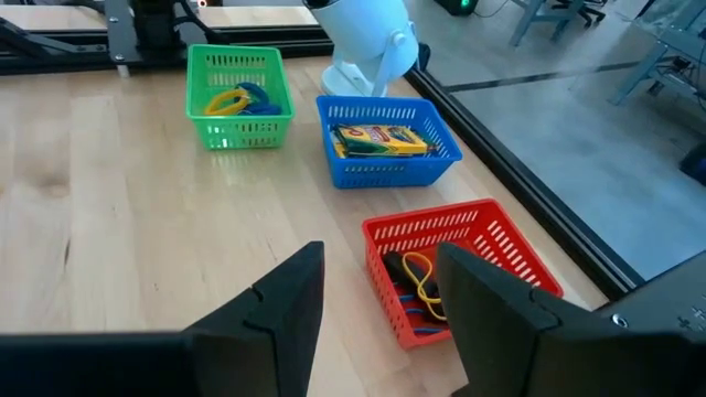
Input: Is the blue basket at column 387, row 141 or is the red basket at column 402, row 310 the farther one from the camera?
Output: The blue basket is further away.
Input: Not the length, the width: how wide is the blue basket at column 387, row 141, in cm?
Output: The blue basket at column 387, row 141: about 15.5 cm.
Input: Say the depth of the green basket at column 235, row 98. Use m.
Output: About 0.475 m from the camera.
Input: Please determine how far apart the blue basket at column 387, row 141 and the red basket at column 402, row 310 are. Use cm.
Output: That's roughly 21.6 cm.
